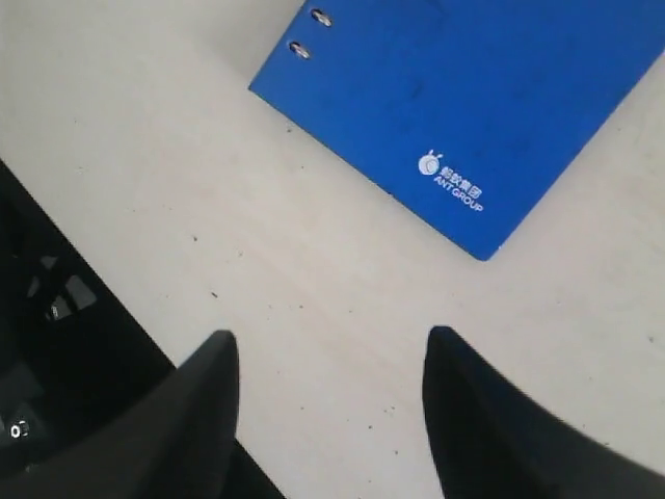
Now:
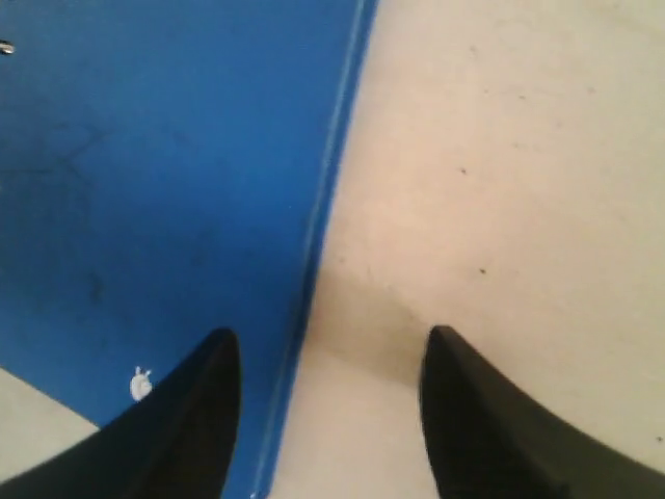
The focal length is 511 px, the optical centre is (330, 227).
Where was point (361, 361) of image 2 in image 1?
[602, 199]
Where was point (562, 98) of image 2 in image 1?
out of view
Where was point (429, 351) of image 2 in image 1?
on the gripper
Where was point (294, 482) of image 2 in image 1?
[514, 260]
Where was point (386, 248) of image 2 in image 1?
[650, 139]
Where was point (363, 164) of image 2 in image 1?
[656, 86]
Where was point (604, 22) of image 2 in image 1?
out of view
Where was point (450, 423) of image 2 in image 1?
on the gripper
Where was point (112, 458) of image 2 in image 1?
on the gripper
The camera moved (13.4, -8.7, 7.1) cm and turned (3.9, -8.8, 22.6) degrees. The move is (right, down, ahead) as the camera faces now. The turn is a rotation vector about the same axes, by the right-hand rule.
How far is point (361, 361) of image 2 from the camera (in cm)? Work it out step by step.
In image 1: (602, 199)
Lens distortion: small
Corrected for the turn = (602, 199) rotated by (-3.9, 8.8, -22.6) degrees = (678, 104)
Parallax in x = 678 - 361 = 317 px
Pixels from centre = 678 - 330 = 348 px
Depth = (focal length × move right - pixels from centre × move ahead) / parallax = (511 × 13.4 - 348 × 7.1) / 317 = (6847.4 - 2470.8) / 317 = 4376.6 / 317 = 13.8 cm
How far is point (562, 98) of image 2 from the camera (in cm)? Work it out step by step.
In image 1: out of view, so can't triangulate
Depth by eye ≈ 11.3 cm
